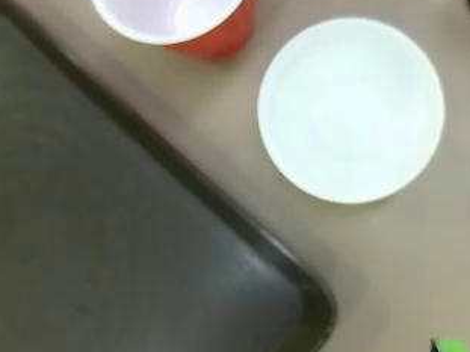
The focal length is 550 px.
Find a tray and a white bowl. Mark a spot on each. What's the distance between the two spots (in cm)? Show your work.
Tray: pixel (40, 245), depth ≈ 38.8 cm
White bowl: pixel (352, 101), depth ≈ 33.7 cm
Gap in the image plane ≈ 24.6 cm
Depth gap = 38.8 - 33.7 = 5.1 cm
Distance = √(gap in the image plane² + depth gap²) = √(24.6² + 5.1²) = 25.1 cm
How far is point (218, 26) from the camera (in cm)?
28.2
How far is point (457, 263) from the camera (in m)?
0.35
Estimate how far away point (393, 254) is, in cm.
35.8
